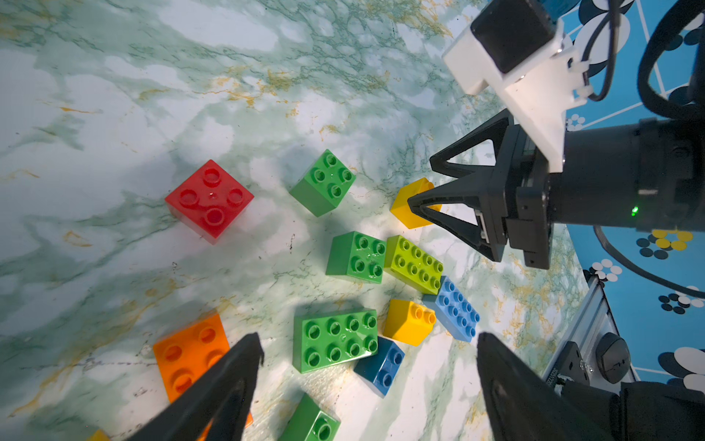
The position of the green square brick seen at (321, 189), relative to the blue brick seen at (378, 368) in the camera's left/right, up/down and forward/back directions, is 4.2 centimetres to the left, 12.7 centimetres up and 0.7 centimetres back.
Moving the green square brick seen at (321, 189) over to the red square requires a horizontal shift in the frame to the left.
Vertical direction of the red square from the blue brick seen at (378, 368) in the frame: up
